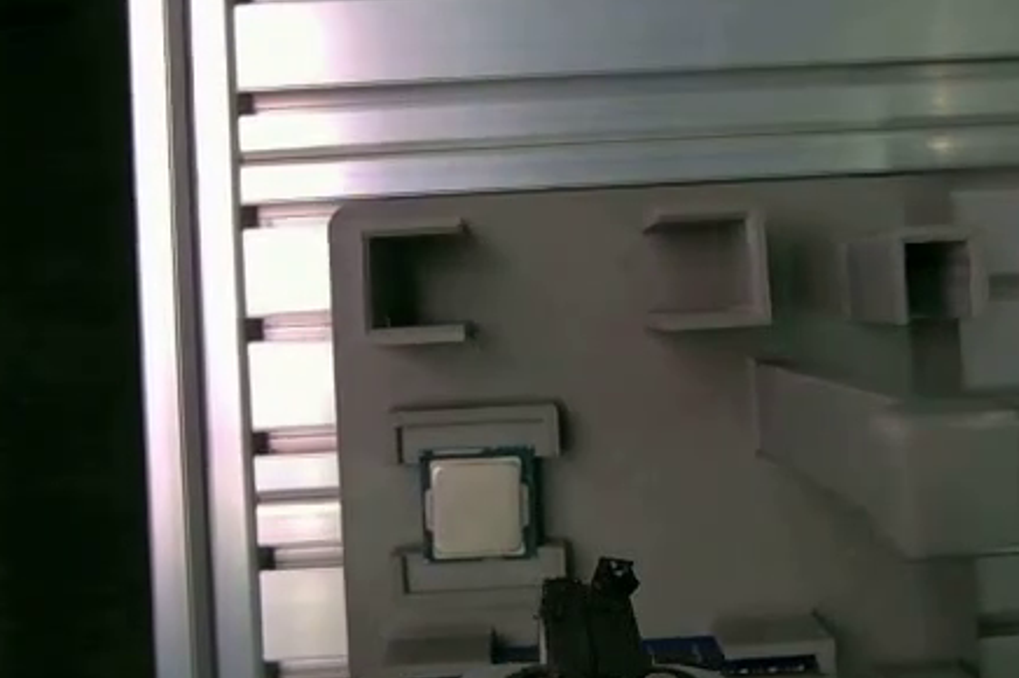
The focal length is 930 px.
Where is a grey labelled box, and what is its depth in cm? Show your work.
Pixel: (943, 487)
Endpoints: (877, 534), (903, 401)
Apparent size = √((903 − 877)² + (534 − 401)²) = 136 px
Real size ≈ 2.8 cm
Depth = focal length × real size / apparent size = 930 × 2.8 / 136 = 19.1 cm
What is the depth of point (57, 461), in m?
1.16
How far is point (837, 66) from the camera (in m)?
0.33
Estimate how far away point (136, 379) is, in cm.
116.8
